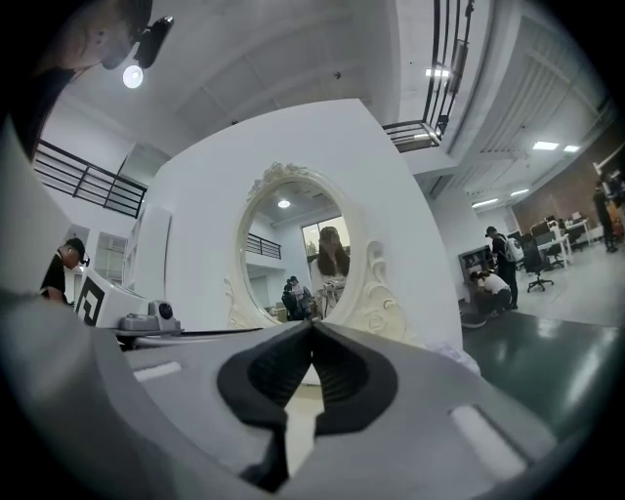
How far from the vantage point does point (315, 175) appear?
0.53m

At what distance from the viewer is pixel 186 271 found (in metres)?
0.78

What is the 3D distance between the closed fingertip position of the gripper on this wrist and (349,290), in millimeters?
328

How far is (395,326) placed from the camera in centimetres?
35.5

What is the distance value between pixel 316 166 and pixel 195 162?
1367 mm

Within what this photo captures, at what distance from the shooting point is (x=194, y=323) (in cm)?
67.1

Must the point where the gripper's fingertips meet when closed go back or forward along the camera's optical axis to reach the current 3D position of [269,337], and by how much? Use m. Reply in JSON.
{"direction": "back", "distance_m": 0.028}

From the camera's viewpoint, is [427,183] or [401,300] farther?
[427,183]

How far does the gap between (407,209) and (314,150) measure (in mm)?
474

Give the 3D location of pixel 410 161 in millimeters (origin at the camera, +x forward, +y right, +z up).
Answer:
(1865, 1531, 1398)

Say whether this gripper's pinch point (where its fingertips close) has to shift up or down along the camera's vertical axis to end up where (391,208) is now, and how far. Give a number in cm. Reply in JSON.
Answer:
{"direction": "up", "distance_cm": 19.3}

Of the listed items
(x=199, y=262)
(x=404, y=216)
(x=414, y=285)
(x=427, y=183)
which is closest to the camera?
(x=414, y=285)

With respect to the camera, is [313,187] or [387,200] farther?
[313,187]

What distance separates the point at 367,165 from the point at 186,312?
4.174 ft

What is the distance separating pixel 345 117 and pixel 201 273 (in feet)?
3.76

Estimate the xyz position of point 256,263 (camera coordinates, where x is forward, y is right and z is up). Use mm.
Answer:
(625, -252, -57)

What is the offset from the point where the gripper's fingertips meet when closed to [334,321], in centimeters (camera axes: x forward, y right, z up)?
(29.8, 6.9, -15.6)

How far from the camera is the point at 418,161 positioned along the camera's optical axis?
1.82 m

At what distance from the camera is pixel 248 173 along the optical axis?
72.1 cm

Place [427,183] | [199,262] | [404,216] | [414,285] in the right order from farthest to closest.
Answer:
[427,183], [199,262], [404,216], [414,285]

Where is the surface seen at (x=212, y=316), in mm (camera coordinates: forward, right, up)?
(615, -503, -332)

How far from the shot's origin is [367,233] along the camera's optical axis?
0.44 m

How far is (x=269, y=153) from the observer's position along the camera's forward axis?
70.1cm

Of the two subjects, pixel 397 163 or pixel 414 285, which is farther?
pixel 397 163

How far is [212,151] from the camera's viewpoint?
3.266 ft

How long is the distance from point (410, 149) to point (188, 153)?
338.3 cm

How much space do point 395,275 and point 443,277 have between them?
162mm
